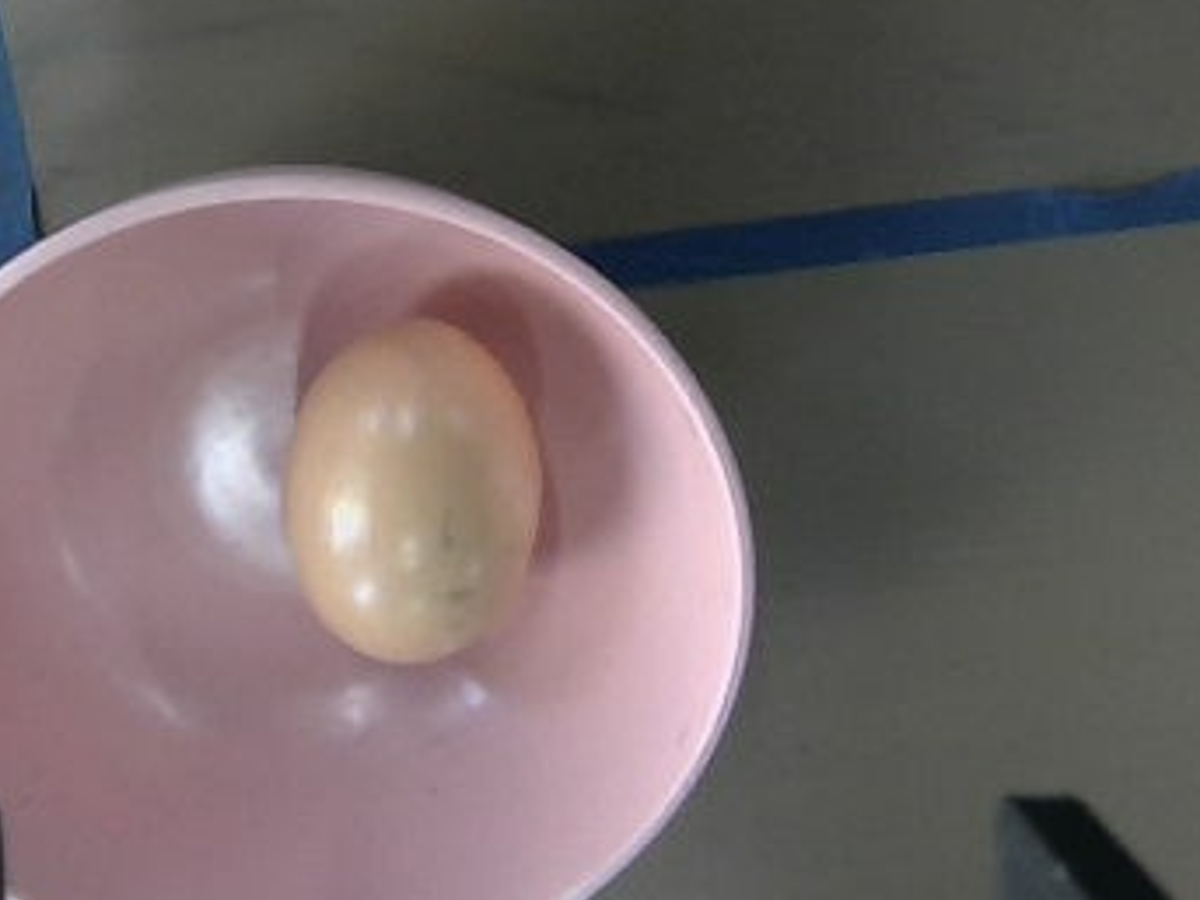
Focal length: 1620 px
> Pushing the small pink bowl at 250,807 rightward: does that bring it nearer the image centre?
yes
> Would turning the camera to the left make the small pink bowl at 250,807 drift toward the edge of the frame?
no
> Which of the image's two halves, left or right, should you print if you want the egg at 411,474 in the print?
left
